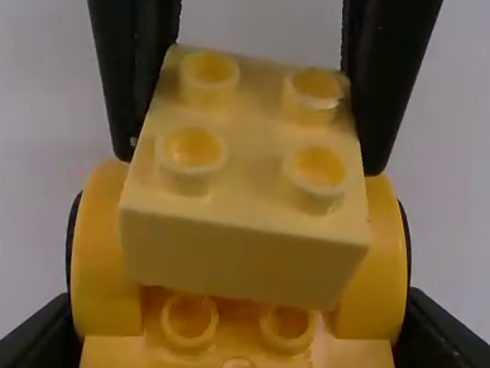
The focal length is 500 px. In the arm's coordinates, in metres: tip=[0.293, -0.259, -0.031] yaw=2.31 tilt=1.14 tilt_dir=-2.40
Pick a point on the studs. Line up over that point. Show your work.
Studs: at (288, 324)
Where the gripper would land: (238, 320)
Offset right in the picture ≈ 0.009 m
Offset up in the picture ≈ -0.007 m
Picture right, in the arm's axes = (cos(yaw), sin(yaw)) = (cos(2.31), sin(2.31)) = (-0.674, 0.739)
Picture up, in the arm's axes = (-sin(yaw), cos(yaw)) = (-0.739, -0.674)
Move = offset right * picture right + offset up * picture up = 0.009 * (-0.674, 0.739) + (-0.007) * (-0.739, -0.674) = (-0.001, 0.011) m
Target = tip + move = (0.293, -0.259) + (-0.001, 0.011) = (0.292, -0.248) m
Length of the move = sqrt((-0.001)^2 + 0.011^2) = 0.011 m
Already lined up (within 0.02 m)? 0.011 < 0.02, so yes
